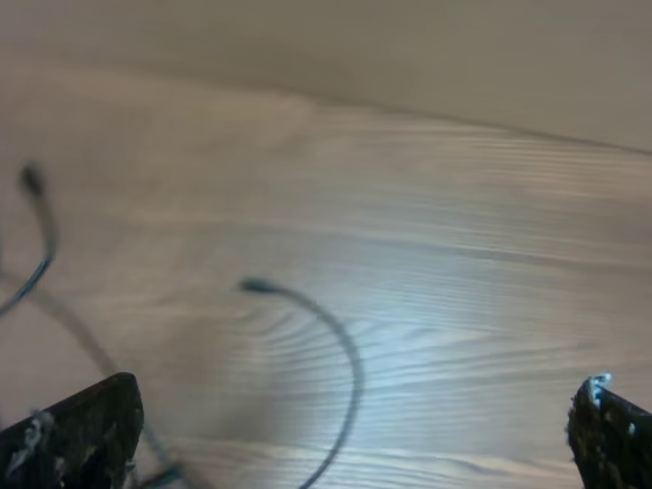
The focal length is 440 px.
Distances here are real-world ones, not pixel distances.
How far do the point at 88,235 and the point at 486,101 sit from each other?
44.8 centimetres

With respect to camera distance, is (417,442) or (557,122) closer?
(417,442)

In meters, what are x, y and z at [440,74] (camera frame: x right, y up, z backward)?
(0.123, 0.183, -0.464)

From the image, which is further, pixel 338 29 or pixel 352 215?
pixel 352 215

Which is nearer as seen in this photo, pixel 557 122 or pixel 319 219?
pixel 319 219

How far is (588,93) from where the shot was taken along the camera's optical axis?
459mm

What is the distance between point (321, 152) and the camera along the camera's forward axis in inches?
19.79

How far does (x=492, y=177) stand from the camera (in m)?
0.512

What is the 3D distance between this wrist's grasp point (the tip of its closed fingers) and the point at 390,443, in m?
0.361

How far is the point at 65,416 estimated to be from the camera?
0.076 m

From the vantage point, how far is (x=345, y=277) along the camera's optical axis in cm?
46.2

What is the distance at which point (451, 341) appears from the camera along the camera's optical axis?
450mm

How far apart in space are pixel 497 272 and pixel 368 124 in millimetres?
227

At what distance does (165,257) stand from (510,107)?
41.6cm

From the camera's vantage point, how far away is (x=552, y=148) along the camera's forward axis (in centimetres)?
53.1

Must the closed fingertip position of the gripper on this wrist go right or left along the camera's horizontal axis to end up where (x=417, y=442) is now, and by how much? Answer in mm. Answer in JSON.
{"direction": "right", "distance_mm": 82}

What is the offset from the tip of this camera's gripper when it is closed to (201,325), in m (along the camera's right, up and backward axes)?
(-0.126, -0.044, -0.342)

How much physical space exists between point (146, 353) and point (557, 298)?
431mm

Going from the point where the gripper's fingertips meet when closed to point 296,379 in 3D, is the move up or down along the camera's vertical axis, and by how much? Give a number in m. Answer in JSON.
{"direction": "down", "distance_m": 0.096}

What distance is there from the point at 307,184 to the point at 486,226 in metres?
0.209

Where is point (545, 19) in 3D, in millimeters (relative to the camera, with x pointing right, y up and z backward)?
(199, 204, -382)

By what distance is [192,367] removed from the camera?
425 mm

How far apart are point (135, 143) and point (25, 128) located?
111mm

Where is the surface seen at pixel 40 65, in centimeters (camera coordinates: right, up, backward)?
(-31.2, 19.6, -50.7)

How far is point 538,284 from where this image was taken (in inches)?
18.74
